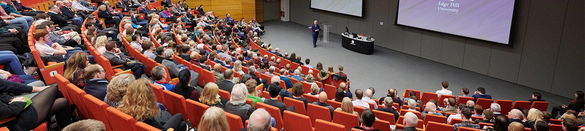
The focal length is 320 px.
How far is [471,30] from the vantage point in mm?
9516

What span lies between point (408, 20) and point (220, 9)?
36.9 feet

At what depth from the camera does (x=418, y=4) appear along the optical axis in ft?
36.5

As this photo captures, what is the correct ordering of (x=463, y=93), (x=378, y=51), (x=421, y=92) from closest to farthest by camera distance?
1. (x=463, y=93)
2. (x=421, y=92)
3. (x=378, y=51)

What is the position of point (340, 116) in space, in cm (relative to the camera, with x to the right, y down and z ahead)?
(58, 62, 391)

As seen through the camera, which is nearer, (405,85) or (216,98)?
(216,98)

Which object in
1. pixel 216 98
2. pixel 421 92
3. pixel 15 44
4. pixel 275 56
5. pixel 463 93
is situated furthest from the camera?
pixel 275 56

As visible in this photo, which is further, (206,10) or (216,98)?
(206,10)

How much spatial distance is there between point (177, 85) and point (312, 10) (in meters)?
14.4

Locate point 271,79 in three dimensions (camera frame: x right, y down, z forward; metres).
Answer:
(-0.35, 0.24, 5.36)

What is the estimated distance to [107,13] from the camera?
28.3 ft

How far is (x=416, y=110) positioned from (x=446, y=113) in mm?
458

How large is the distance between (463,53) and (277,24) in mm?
11506

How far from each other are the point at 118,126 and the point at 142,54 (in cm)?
326

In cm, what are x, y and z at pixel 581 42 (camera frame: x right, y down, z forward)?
(666, -54, 741)

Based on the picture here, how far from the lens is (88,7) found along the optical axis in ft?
31.0

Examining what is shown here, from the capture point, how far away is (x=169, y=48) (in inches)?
258

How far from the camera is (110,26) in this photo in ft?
28.5

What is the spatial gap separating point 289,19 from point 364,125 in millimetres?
17503

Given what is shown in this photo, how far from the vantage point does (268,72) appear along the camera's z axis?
685cm

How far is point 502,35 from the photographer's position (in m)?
8.75

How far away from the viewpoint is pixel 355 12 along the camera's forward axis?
1426cm
